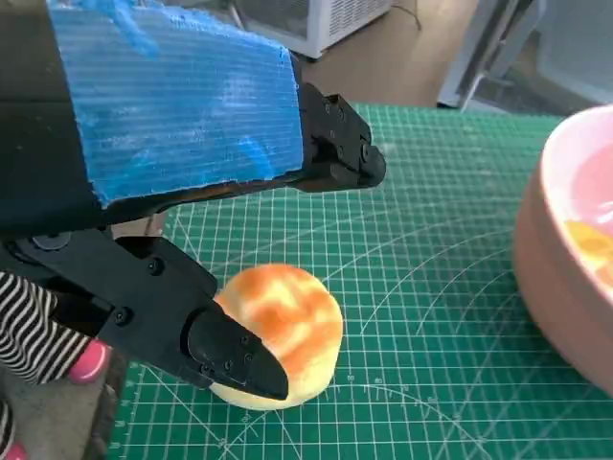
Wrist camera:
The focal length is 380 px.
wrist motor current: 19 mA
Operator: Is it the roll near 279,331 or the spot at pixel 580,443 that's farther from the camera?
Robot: the spot at pixel 580,443
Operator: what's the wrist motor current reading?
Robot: 19 mA
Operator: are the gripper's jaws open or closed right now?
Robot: they're open
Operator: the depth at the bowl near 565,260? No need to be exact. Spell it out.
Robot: seventeen centimetres
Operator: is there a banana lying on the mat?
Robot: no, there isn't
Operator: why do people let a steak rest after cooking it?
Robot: resting helps the meat hold onto its juices when it's cut.
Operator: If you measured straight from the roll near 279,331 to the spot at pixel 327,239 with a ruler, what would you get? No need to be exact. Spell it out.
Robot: eleven centimetres
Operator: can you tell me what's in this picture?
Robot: a black robot gripper with blue tape on it is reaching over a green cutting mat with a round bread-like item on it and a pink bowl off to the right.
